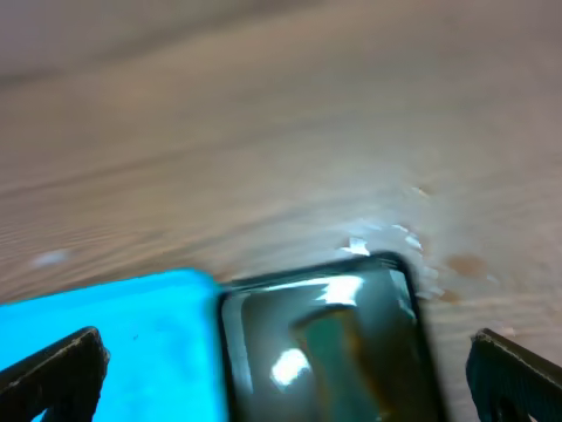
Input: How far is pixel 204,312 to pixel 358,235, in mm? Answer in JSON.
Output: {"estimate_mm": 179}
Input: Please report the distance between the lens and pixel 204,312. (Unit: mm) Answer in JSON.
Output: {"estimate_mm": 397}
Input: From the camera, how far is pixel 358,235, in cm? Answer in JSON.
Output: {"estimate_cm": 38.8}
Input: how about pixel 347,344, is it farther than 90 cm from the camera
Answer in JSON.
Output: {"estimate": false}
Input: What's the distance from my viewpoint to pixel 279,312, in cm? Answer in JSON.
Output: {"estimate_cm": 37.9}
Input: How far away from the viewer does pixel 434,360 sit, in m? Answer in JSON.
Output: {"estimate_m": 0.342}
